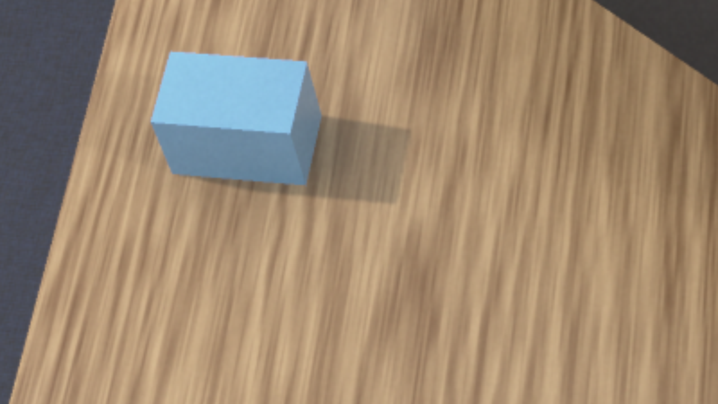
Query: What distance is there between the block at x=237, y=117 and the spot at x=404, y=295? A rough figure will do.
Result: 76 mm
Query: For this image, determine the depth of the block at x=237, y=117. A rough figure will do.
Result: 601 mm
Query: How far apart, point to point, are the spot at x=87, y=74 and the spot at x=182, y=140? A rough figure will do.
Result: 1220 mm
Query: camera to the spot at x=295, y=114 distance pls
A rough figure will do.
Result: 599 mm
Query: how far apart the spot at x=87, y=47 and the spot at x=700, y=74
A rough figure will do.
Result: 1264 mm
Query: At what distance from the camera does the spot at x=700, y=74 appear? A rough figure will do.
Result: 623 mm
